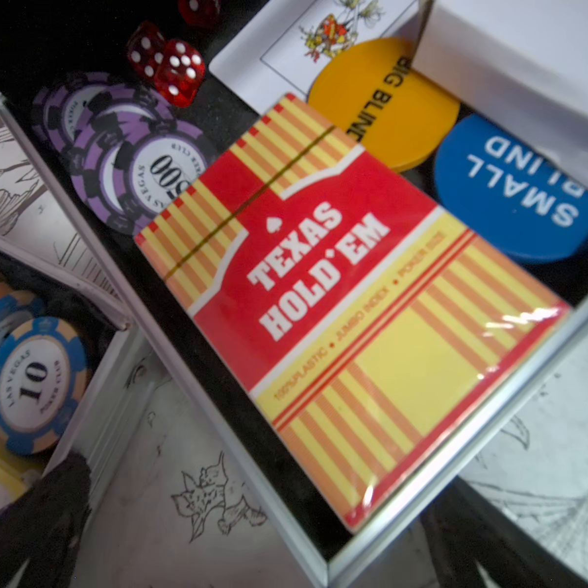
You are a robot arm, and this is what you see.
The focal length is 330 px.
[request] Exercise: find the lateral displacement from the fingertips to the red card deck. [centimetres] Roughly is fine. Use signs: + is right.
[reply] +2
[request] Where along the depth axis is the red card deck, counting from the camera? [centimetres] Roughly is fine.
[reply] 7
[request] In the wrist camera, up or down from the end effector centerline, how far is the red card deck? [centimetres] Roughly is fine. Count up as positive.
[reply] +5
